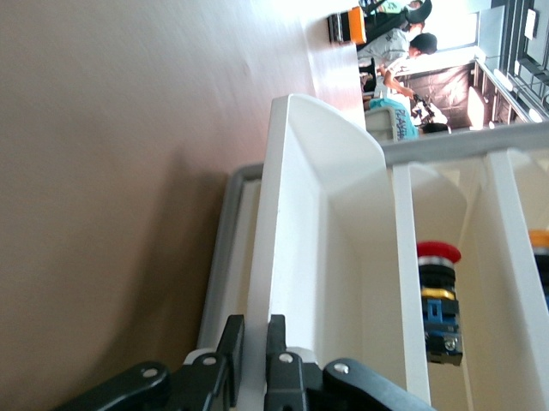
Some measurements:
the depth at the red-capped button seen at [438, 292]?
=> 22 cm.
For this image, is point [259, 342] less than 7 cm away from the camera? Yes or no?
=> No.
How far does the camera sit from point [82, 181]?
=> 17 cm.
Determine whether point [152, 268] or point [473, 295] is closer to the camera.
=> Point [152, 268].
